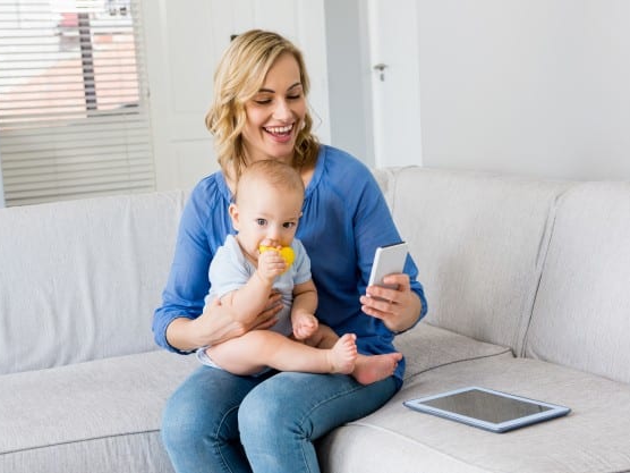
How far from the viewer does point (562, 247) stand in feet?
7.55

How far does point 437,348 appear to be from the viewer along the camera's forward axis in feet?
7.86

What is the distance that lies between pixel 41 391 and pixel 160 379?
10.1 inches

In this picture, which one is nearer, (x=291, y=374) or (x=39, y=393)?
(x=291, y=374)

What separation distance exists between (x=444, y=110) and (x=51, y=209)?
129 centimetres

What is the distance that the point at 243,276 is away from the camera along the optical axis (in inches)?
78.3

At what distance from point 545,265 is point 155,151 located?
318 cm

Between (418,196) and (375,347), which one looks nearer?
(375,347)

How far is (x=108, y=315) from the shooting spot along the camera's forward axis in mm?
2587

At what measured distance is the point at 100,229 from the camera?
2627 mm

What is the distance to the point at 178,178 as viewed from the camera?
17.2ft

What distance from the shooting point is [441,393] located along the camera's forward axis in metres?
2.03

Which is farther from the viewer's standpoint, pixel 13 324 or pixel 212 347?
pixel 13 324

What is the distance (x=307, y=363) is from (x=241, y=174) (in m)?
0.46

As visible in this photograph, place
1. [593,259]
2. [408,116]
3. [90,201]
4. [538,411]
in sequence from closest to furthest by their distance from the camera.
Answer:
1. [538,411]
2. [593,259]
3. [90,201]
4. [408,116]

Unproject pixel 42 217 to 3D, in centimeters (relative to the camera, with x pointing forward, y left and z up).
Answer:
(260, 68, 5)

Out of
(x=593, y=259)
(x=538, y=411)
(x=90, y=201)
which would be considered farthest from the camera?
(x=90, y=201)

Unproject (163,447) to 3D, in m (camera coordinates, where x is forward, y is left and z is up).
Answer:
(2.08, 0.30, -0.42)

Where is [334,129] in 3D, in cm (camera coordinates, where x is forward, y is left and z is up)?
(532, -10, 54)

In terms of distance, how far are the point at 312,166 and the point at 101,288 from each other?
2.39 ft

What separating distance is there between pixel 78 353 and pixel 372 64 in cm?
303

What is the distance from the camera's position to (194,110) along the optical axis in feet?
17.0

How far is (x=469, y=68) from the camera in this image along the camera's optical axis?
3155 mm
